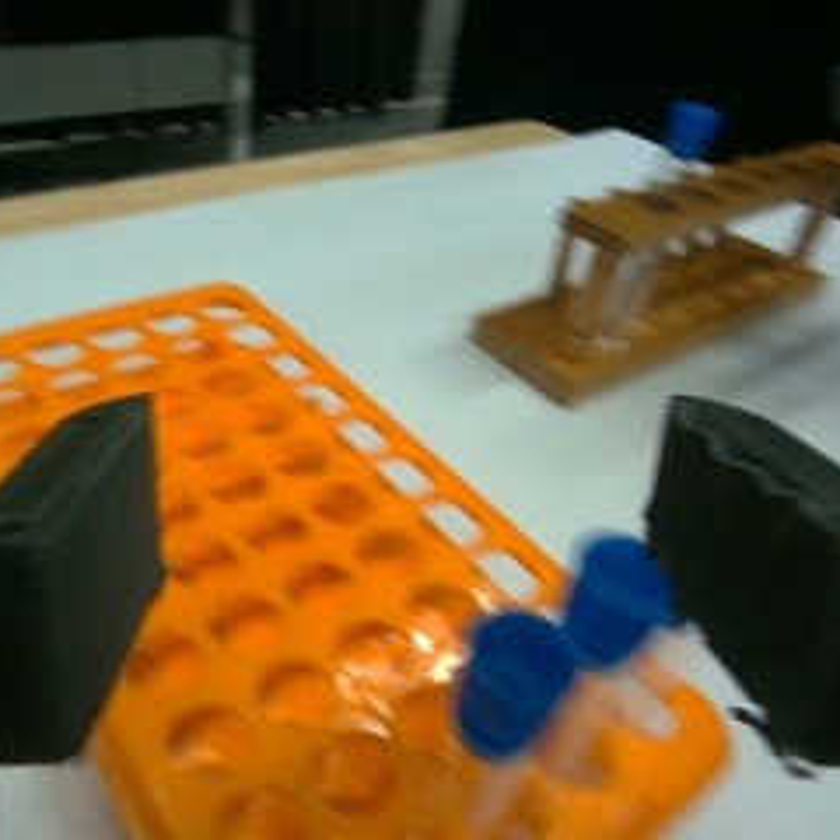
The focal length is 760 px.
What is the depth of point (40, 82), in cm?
164.0
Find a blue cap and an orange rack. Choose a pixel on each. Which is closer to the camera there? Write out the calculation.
Blue cap: pixel (519, 670), depth: about 10.6 cm
Orange rack: pixel (271, 736), depth: about 16.4 cm
Depths: 10.6 < 16.4
Closer to the camera: blue cap
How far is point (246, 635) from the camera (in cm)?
18.8
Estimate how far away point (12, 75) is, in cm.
160.4
